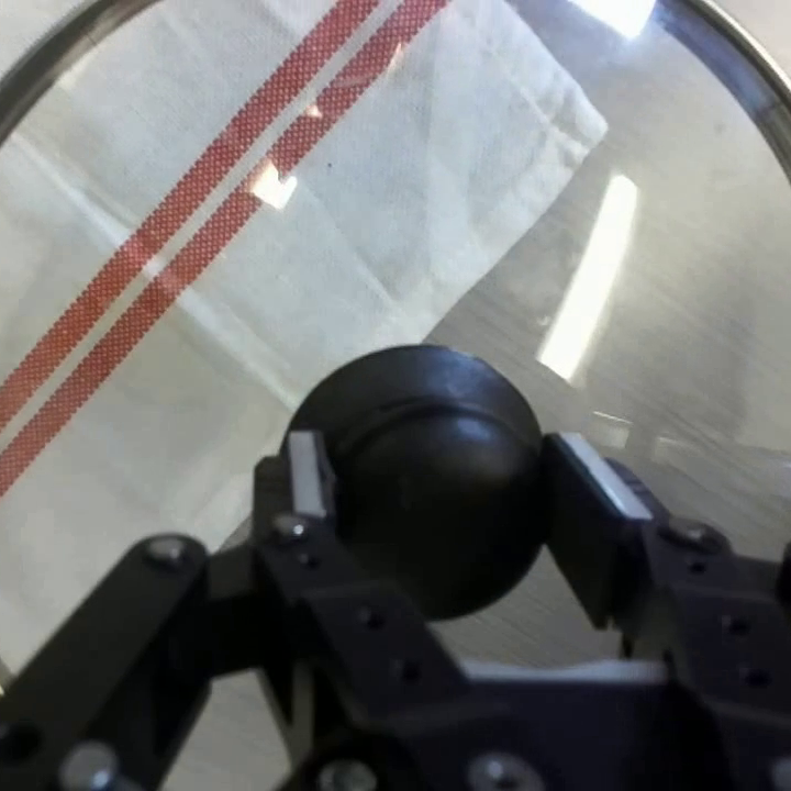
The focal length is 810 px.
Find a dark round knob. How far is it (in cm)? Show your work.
Position in the image: (426, 424)
Endpoints: (379, 351), (495, 599)
Size in the image = √((495 - 379)² + (599 - 351)²) = 274 px
Actual size ≈ 5.5 cm
Depth = focal length × actual size / size in the image = 810 × 5.5 / 274 = 16.3 cm
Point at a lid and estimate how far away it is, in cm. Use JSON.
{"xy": [265, 188], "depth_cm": 25.8}
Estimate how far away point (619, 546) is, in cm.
13.2
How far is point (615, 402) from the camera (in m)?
0.280
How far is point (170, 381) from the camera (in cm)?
27.2
